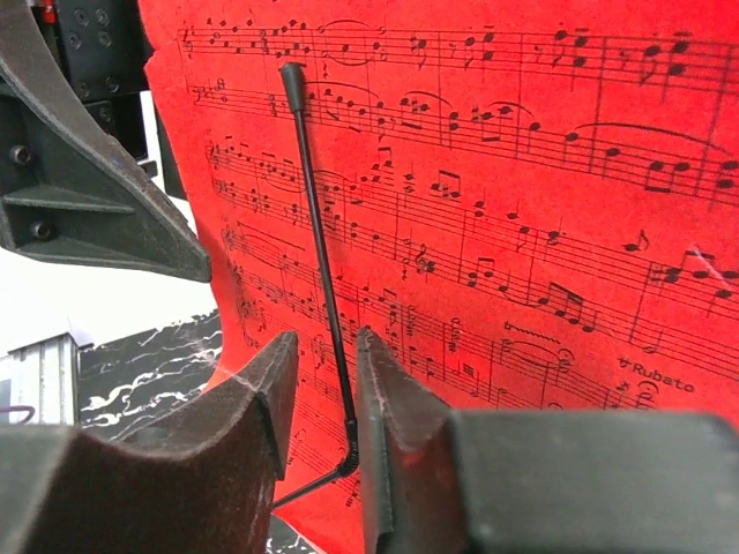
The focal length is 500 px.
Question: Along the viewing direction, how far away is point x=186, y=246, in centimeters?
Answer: 18.0 cm

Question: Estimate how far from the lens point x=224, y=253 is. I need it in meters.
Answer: 0.190 m

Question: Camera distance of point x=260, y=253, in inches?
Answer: 7.0 in

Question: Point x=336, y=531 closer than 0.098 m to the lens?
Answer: no

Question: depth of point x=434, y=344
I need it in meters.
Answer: 0.143 m

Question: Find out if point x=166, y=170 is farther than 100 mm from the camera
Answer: yes

